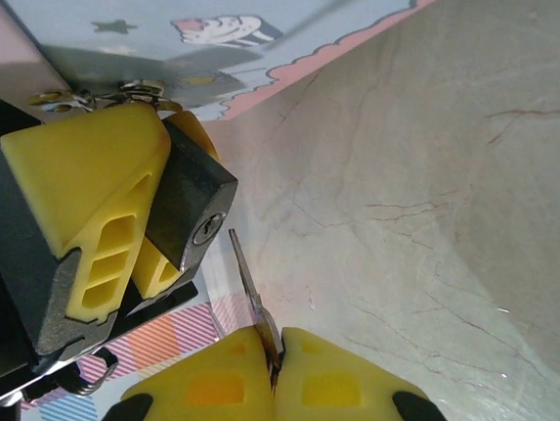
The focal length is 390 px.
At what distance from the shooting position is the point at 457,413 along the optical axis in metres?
0.109

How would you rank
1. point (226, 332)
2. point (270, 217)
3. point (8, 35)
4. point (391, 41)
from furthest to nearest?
point (226, 332) > point (270, 217) > point (391, 41) > point (8, 35)

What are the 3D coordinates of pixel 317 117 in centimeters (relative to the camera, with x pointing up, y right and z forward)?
(3.4, 1.4, 14.1)

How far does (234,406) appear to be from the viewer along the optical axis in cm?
6.1

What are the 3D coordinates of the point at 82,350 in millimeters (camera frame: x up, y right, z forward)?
(-43, -61, 116)

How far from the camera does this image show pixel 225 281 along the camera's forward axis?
1.492 ft

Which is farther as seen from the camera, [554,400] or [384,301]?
[384,301]

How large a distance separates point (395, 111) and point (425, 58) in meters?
0.016

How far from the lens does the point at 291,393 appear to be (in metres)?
0.064

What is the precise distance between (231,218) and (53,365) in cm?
22.7

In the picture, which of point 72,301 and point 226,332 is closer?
point 72,301

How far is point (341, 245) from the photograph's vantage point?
149 millimetres

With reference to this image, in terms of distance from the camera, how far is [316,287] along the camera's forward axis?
7.31 inches

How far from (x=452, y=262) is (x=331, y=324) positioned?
0.094 metres

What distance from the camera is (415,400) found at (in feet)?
0.204

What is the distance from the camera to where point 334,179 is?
14.1 cm
